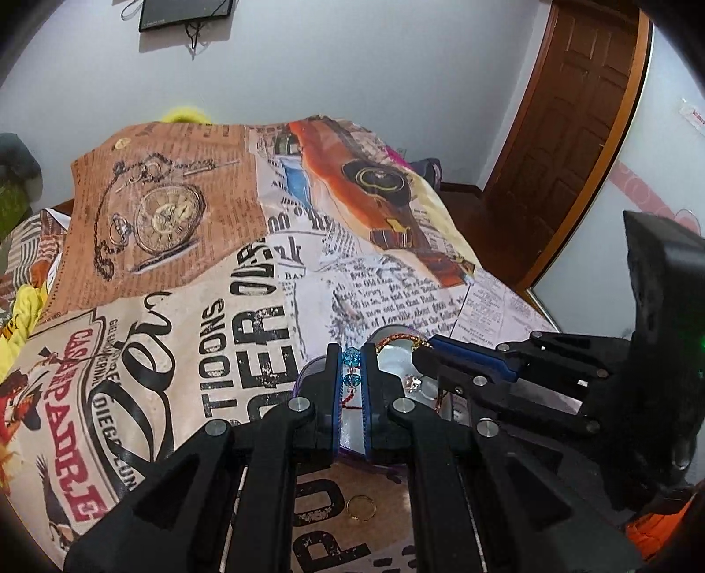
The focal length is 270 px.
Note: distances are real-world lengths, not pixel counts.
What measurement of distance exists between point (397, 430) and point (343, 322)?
14.5 centimetres

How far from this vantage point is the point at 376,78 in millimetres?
1092

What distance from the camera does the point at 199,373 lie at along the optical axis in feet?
0.506

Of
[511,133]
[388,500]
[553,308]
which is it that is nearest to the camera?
[388,500]

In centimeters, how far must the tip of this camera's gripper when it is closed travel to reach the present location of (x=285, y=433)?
6.8

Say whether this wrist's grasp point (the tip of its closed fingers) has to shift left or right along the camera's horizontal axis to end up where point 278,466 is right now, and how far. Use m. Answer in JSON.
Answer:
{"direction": "left", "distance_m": 0.018}

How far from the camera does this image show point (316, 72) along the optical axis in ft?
3.194

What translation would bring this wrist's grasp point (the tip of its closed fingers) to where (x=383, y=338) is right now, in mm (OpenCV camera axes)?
(20, 1, 45)

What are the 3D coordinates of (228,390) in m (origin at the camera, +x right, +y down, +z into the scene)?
(-0.082, 0.070, 0.155)

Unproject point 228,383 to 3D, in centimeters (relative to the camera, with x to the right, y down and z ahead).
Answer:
(-8.3, 6.6, 15.8)

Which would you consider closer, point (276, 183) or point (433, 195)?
point (276, 183)

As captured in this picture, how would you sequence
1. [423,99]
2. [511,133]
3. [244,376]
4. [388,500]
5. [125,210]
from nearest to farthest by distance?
1. [388,500]
2. [244,376]
3. [125,210]
4. [423,99]
5. [511,133]

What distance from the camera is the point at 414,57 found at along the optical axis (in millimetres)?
1032

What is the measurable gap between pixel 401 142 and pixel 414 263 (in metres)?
1.461

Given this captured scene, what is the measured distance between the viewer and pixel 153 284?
290mm

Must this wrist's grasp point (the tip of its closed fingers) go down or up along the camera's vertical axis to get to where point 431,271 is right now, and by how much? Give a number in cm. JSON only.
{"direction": "up", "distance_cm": 4.8}

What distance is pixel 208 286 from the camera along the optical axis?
222 mm

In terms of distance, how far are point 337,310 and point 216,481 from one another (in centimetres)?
17.7

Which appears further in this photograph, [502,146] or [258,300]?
[502,146]

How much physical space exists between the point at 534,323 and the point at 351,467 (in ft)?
0.800

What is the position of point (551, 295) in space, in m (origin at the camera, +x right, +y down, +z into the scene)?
(0.918, 0.055, 1.014)

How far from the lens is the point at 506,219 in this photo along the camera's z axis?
5.817 feet

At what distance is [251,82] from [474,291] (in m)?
1.242

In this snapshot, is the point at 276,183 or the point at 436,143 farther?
the point at 436,143

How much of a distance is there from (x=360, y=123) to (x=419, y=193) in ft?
3.188

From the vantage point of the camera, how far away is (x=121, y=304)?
9.94 inches

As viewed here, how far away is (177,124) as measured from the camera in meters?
0.455
